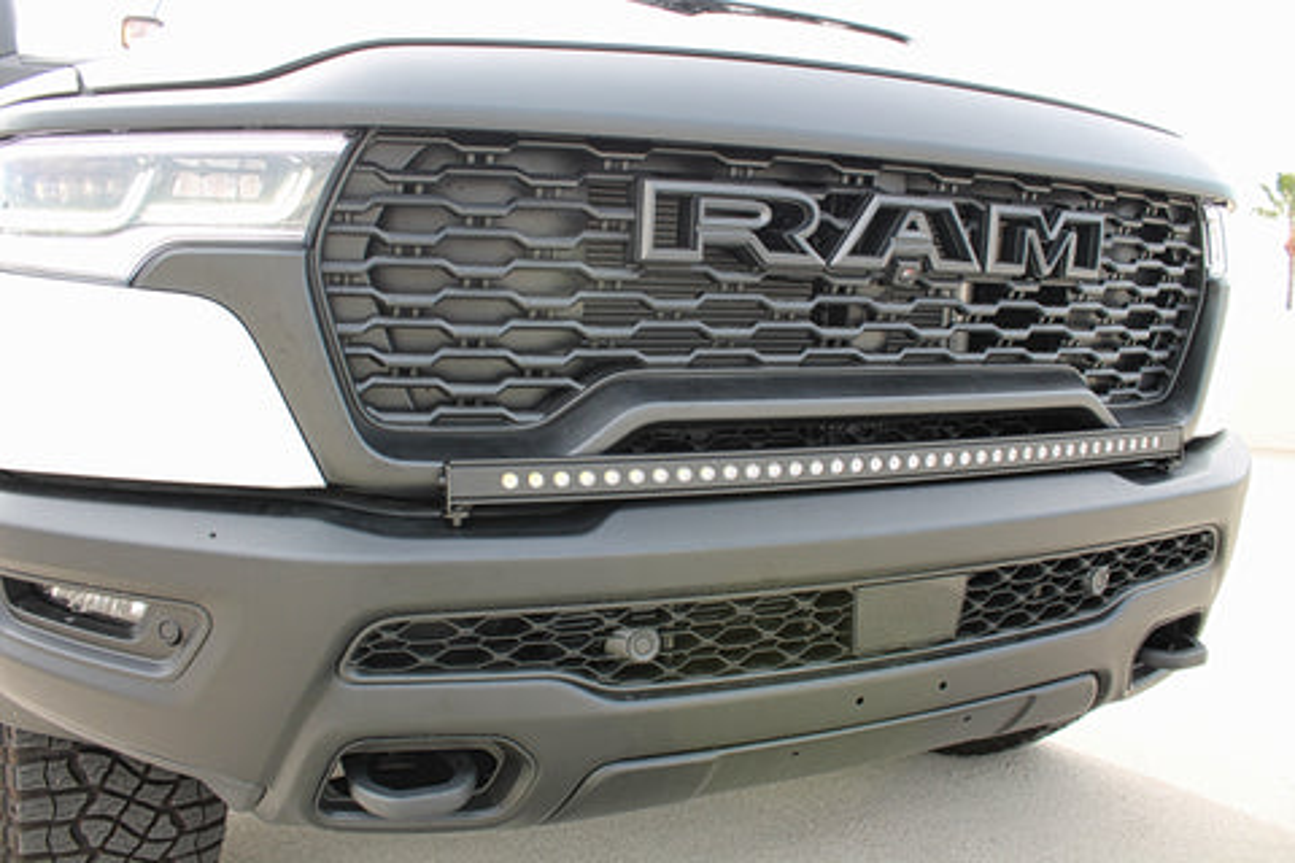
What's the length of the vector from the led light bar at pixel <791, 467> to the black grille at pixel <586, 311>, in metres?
Approximately 0.3 m

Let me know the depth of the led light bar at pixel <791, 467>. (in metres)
Approximately 1.9 m

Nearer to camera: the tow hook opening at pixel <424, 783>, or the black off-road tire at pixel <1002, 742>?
The tow hook opening

